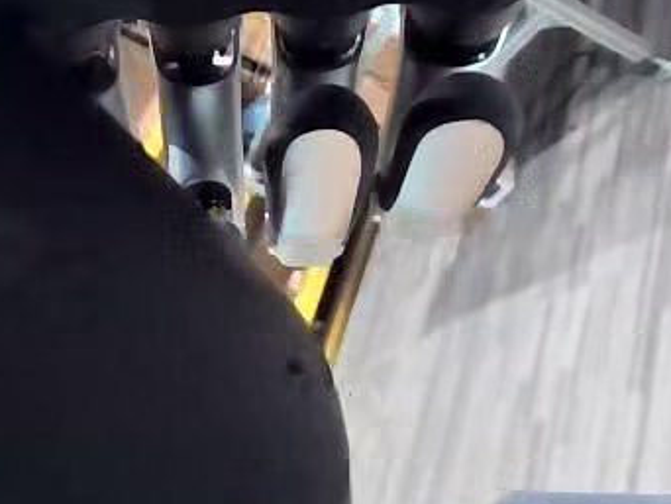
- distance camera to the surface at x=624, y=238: 122.3 cm
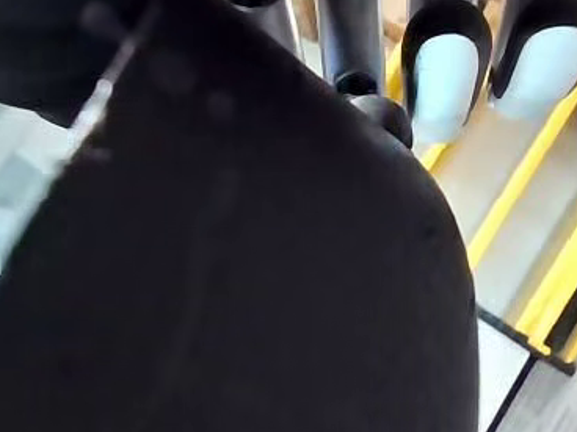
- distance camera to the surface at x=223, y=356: 4.9 cm
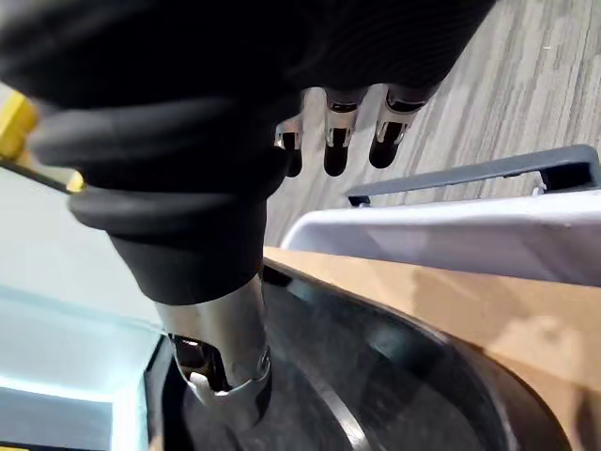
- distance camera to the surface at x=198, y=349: 7.9 cm
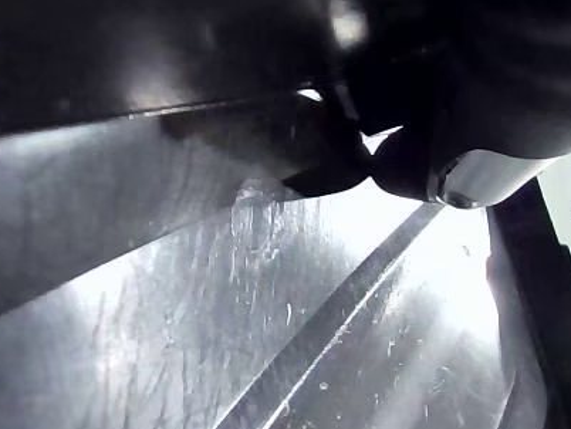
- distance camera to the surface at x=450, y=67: 7.3 cm
